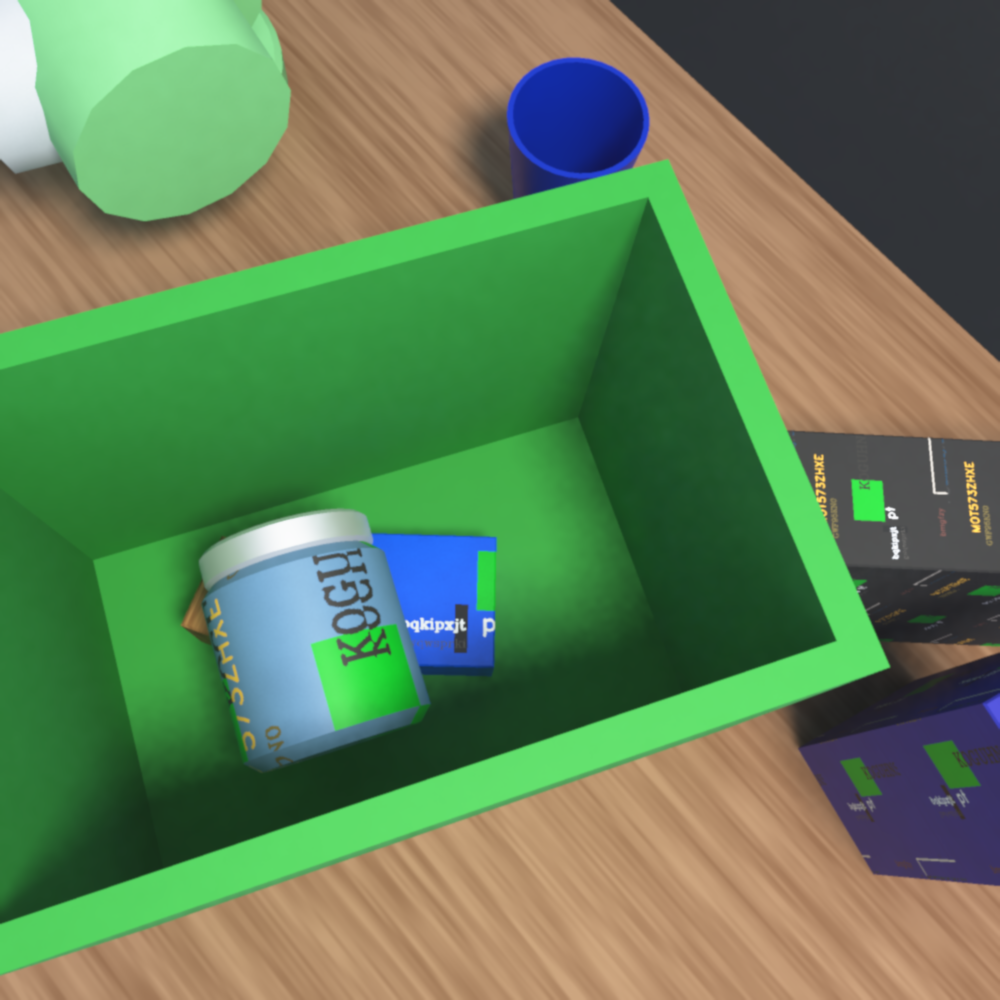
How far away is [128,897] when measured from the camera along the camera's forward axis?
1.018 ft

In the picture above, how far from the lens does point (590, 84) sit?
563 millimetres

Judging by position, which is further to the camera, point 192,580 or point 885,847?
point 192,580

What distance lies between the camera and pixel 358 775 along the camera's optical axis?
53.3 centimetres

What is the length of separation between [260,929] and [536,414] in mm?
294

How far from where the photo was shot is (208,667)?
21.47 inches

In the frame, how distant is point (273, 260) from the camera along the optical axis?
2.038ft

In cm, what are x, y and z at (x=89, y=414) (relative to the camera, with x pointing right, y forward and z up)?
(-15.8, 40.8, 3.3)

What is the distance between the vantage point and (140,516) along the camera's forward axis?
20.60 inches

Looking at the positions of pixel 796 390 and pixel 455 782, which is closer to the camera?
pixel 455 782

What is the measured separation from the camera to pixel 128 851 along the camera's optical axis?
467 millimetres

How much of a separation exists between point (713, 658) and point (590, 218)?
208 mm

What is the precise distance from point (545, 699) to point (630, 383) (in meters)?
0.17

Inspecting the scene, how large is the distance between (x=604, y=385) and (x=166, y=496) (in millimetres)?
220

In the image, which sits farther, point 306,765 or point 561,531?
point 561,531

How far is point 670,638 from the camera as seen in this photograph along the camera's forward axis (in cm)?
54.4

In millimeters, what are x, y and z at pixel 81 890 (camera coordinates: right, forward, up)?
(-156, 395, -146)
